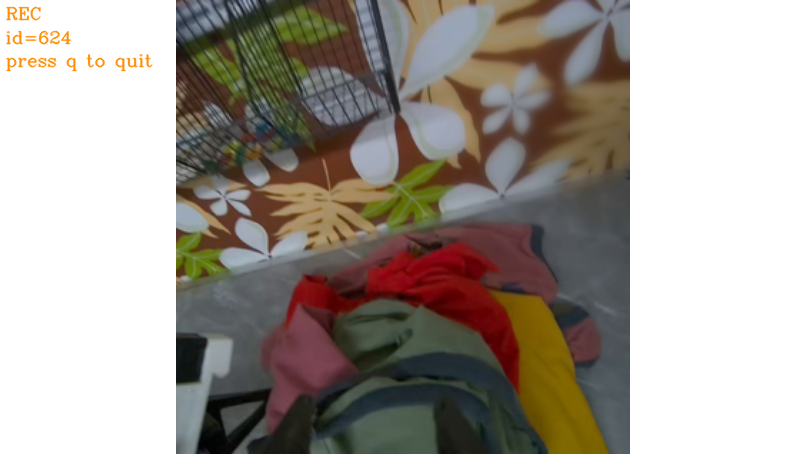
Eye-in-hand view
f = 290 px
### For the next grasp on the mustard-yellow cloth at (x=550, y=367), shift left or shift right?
Right

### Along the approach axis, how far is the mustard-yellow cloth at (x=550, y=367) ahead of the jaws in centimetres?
Approximately 16.0 cm

